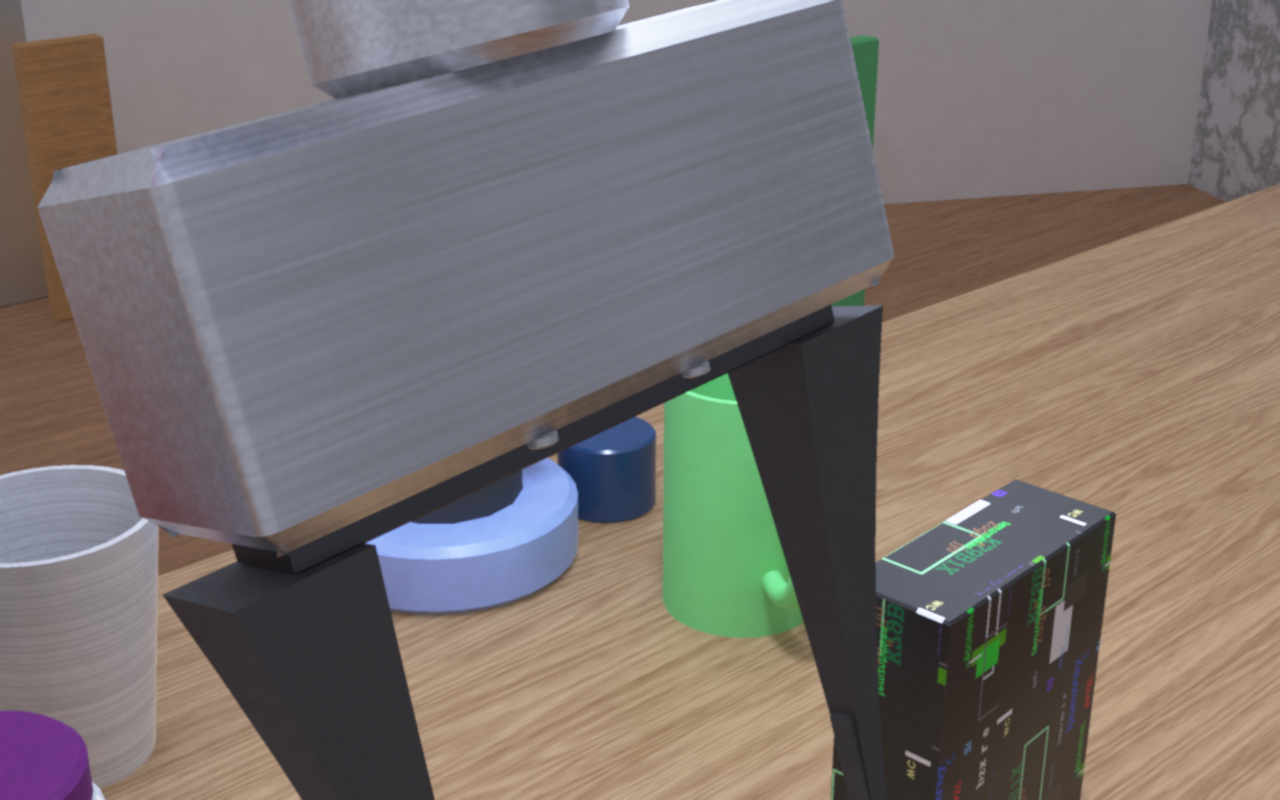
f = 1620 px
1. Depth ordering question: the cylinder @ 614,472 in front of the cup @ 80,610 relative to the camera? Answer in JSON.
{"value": false}
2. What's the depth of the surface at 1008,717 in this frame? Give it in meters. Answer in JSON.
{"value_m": 0.463}
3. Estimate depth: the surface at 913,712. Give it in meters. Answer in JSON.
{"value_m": 0.438}
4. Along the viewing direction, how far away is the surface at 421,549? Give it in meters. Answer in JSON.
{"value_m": 0.735}
